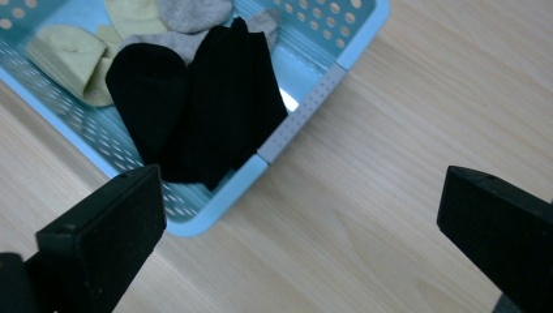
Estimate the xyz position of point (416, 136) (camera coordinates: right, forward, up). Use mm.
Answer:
(128, 258, 18)

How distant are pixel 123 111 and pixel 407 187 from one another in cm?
25.0

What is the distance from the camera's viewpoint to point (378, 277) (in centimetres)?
22.8

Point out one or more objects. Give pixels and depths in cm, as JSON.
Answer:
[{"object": "light blue plastic basket", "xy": [307, 103], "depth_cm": 17.4}]

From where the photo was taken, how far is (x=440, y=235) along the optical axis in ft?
0.774

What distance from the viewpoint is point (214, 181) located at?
233mm

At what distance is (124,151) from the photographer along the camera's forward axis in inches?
8.96

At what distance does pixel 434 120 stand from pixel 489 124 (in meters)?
0.051

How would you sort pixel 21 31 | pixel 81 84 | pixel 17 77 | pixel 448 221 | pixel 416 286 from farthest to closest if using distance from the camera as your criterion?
pixel 21 31
pixel 81 84
pixel 416 286
pixel 17 77
pixel 448 221

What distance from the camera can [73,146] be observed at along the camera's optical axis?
0.255m

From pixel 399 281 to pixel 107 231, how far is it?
231mm

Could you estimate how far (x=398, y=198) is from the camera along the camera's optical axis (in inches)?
9.58

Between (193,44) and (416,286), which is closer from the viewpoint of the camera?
(416,286)

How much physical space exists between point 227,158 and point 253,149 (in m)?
0.023

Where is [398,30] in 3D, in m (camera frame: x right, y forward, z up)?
(0.124, 0.284, 0.127)

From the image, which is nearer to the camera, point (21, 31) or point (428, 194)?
point (428, 194)

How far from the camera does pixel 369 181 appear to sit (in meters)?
0.247

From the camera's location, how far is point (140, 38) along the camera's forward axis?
0.250 metres
